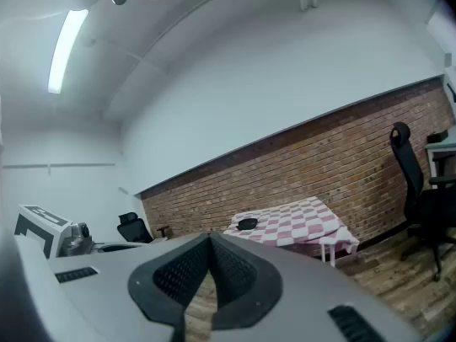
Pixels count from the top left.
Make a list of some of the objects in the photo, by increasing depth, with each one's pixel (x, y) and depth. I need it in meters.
- pink checkered tablecloth: [308, 221], 0.640 m
- black object: [248, 223], 0.912 m
- black office chair: [132, 228], 1.736 m

